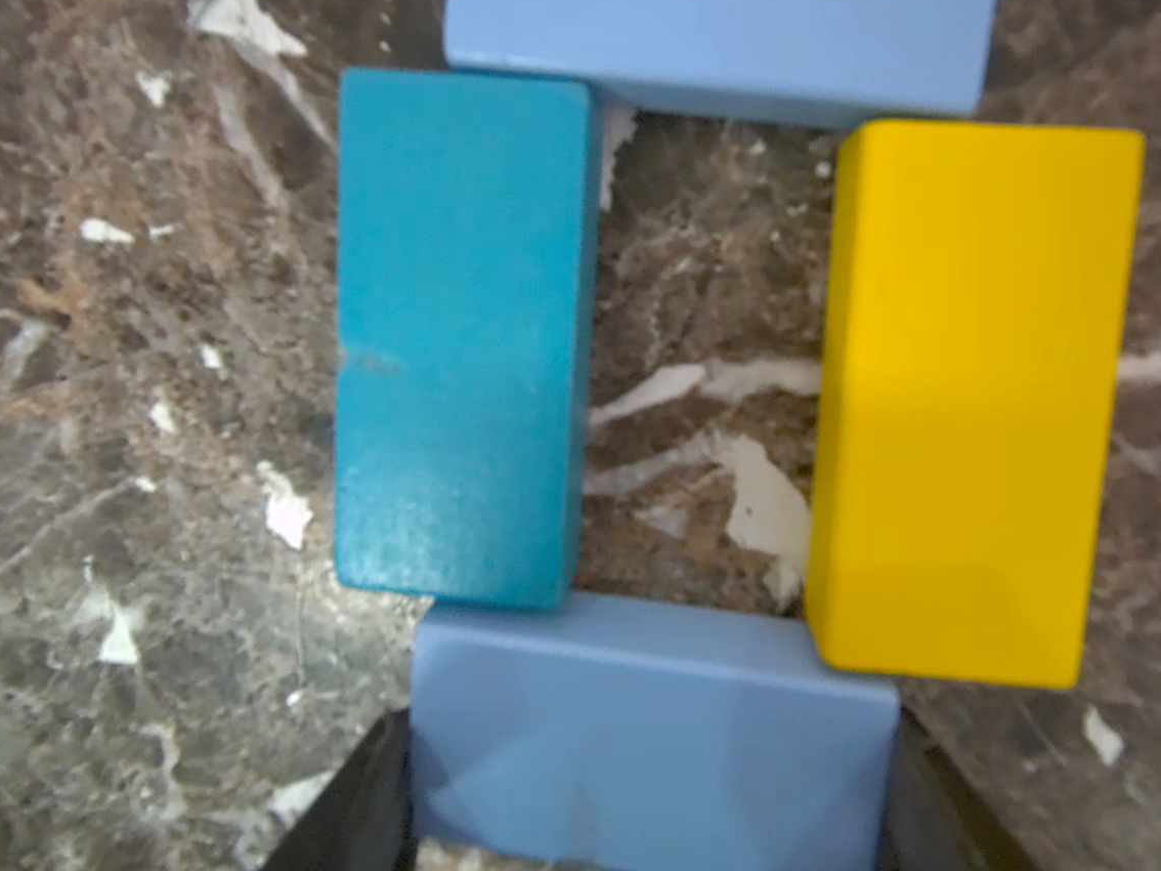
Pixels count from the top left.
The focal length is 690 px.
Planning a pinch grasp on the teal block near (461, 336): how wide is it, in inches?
1.2 in
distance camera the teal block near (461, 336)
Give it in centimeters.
Depth: 8.3 cm.
